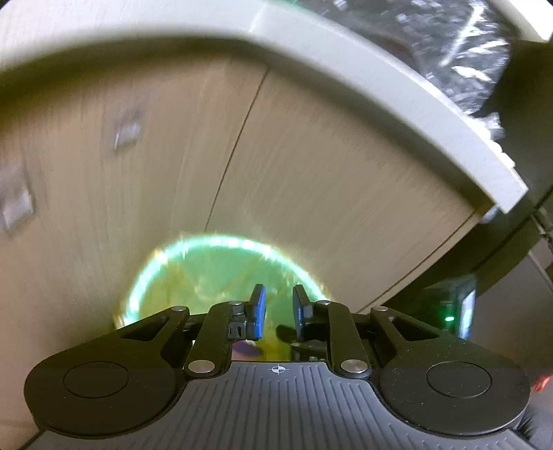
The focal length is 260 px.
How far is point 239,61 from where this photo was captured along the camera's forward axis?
0.27 metres

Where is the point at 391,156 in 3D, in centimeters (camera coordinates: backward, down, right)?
(-30.7, -9.3, 15.0)

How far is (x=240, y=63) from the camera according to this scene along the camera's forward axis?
0.889 feet

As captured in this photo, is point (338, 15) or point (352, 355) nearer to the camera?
point (352, 355)

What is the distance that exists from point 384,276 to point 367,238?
0.304 ft

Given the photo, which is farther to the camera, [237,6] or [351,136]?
[351,136]

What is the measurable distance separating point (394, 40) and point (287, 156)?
276 mm

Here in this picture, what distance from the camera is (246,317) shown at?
101mm

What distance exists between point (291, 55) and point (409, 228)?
29.7 centimetres

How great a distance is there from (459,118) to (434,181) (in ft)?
0.33

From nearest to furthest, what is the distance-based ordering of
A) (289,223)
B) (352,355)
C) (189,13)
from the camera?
1. (352,355)
2. (189,13)
3. (289,223)

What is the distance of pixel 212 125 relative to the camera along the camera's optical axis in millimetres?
324

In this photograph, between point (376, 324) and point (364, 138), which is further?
point (364, 138)

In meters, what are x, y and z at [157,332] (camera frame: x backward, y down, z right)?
(-0.078, 0.036, -0.041)

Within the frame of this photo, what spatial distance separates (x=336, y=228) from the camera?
0.40 metres

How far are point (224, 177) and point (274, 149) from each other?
0.09 meters

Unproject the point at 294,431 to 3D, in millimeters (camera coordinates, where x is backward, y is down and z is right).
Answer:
(-39, 40, 4)

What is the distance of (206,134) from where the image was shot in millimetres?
332

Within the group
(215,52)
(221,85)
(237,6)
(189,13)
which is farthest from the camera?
(221,85)

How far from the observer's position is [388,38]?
1.015ft

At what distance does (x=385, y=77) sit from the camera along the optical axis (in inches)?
9.16

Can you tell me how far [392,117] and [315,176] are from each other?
0.14 m

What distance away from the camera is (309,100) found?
288 millimetres
